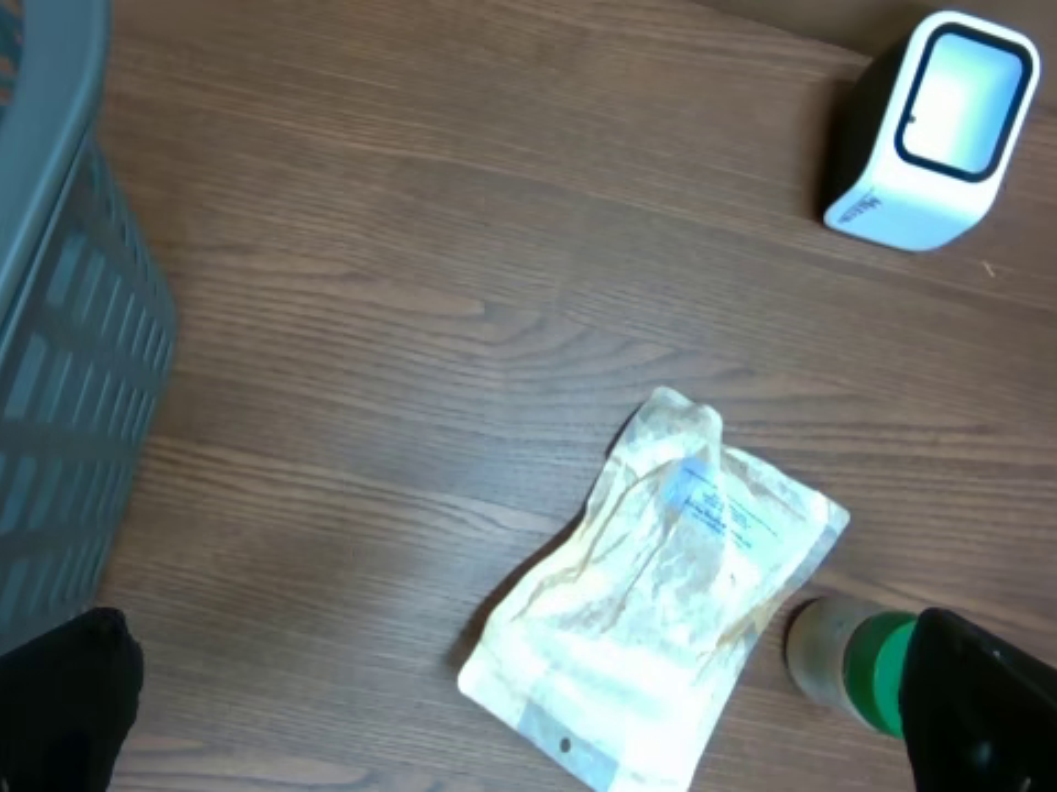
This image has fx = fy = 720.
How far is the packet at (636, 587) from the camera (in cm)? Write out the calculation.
Physical size ~ 12.3 cm
Opposite edges: (569, 539), (743, 663)
Size in pixels = sqrt((743 - 569)**2 + (663 - 539)**2) = 214 px
Distance = focal length * physical size / size in pixels = 720 * 12.3 / 214 = 41.4 cm
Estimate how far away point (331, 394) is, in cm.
43.5
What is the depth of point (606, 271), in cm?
47.1
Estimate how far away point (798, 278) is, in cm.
49.1
